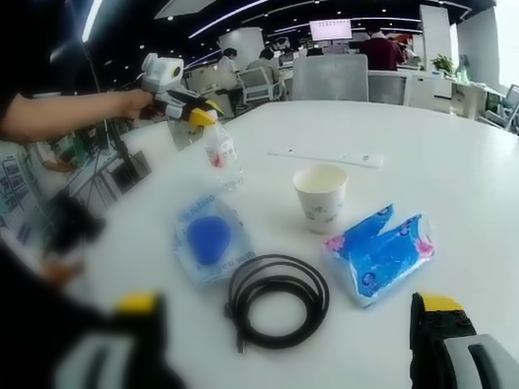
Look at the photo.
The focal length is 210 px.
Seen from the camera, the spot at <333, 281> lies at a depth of 24 centimeters.
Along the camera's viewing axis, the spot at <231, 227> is 36 centimeters out.
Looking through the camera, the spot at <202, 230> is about 37 centimeters away.
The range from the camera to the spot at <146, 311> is 8 centimeters.
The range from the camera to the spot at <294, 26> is 452 centimeters.
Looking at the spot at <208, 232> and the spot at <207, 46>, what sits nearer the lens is the spot at <208, 232>.
